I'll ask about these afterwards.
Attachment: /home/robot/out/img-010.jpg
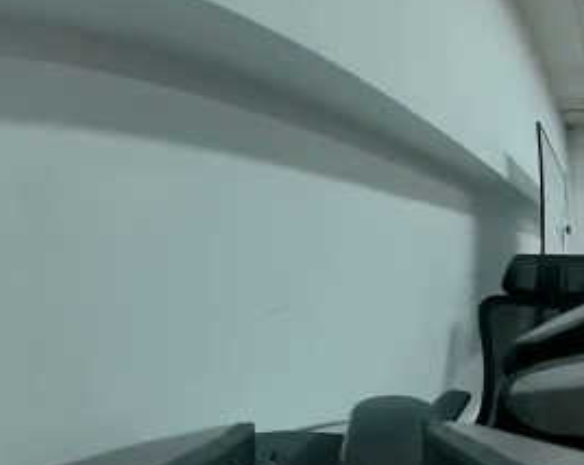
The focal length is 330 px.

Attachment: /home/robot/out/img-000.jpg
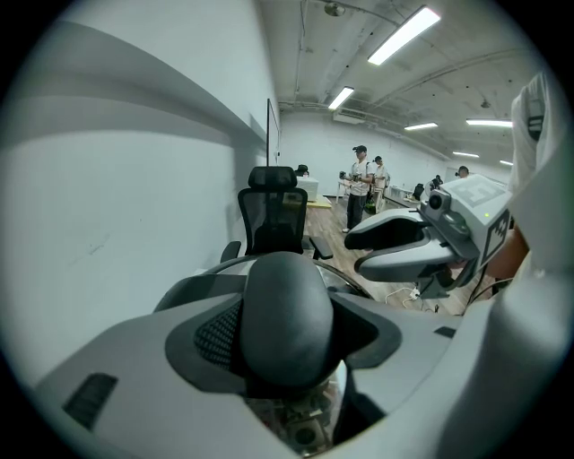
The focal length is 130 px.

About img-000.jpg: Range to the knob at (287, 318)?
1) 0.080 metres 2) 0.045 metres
1

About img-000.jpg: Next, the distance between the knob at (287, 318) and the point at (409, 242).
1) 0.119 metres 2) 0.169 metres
2

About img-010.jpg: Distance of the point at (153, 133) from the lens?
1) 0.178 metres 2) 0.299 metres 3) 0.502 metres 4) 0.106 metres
3

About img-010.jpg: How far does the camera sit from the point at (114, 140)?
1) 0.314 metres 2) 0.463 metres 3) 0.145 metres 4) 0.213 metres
2

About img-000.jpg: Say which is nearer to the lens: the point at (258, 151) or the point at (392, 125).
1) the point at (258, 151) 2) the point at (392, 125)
1

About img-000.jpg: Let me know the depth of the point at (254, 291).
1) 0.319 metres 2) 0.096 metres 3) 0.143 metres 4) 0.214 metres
2

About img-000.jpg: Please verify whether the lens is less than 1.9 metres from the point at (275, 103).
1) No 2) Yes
1

